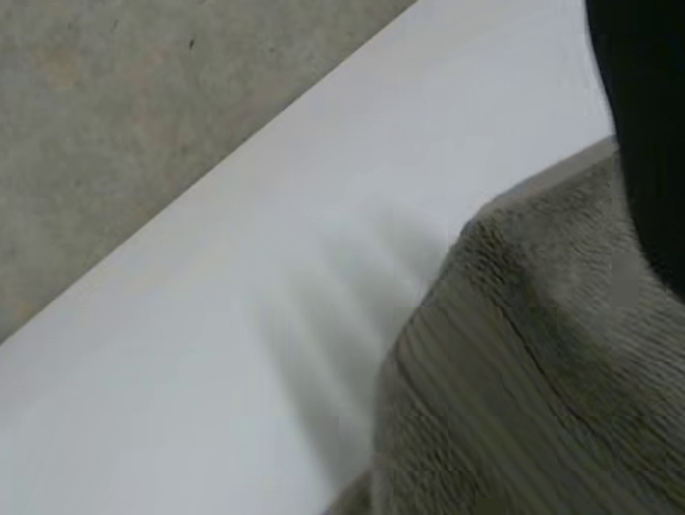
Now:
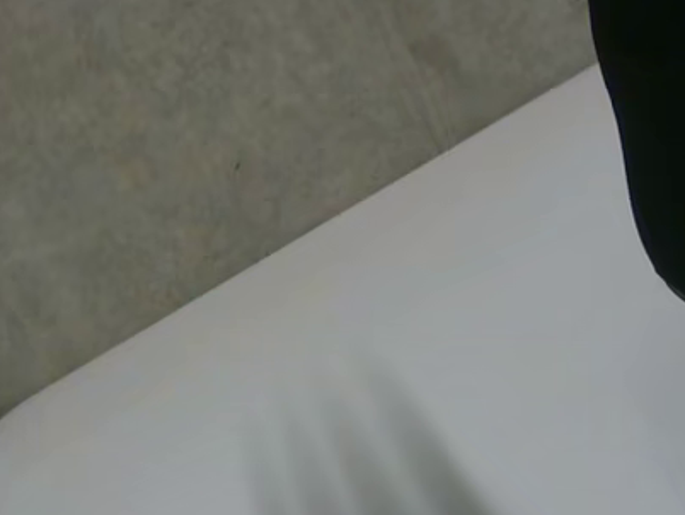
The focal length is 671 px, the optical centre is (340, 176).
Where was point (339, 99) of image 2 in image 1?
out of view
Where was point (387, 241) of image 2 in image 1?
[380, 98]
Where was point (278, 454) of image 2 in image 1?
[298, 358]
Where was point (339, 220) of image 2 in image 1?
[319, 88]
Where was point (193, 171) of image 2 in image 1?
[140, 56]
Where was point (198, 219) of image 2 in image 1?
[157, 111]
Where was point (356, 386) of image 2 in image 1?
[380, 262]
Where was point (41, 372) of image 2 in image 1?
[14, 310]
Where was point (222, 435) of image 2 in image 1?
[226, 346]
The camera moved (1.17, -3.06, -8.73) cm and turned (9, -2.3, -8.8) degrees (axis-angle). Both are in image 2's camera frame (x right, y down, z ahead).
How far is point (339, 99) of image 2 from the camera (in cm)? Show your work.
In image 1: out of view, so can't triangulate
Depth ≈ 70.3 cm
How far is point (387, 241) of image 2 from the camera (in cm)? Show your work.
In image 1: (380, 98)
Lens distortion: small
Without the rotation = (380, 98) rotated by (-9, 2.3, 8.8) degrees = (410, 212)
Parallax in y = 212 − 241 = -29 px
Pixels from centre = 212 − 176 = 36 px
Depth = (focal length × move down − pixels from centre × move ahead) / parallax = (671 × (-3.06) − 36 × (-8.73)) / (-29) = (-2053.26 − (-314.28)) / (-29) = -1738.98 / (-29) = 60.0 cm
